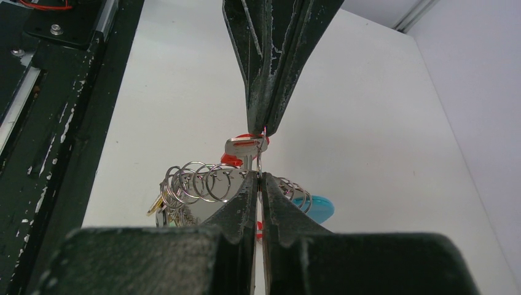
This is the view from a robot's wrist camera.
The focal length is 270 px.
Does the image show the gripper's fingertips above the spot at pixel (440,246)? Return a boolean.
true
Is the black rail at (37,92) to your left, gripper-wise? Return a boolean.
true
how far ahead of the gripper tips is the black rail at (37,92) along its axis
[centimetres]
~16.8 centimetres
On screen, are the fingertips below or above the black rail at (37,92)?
below
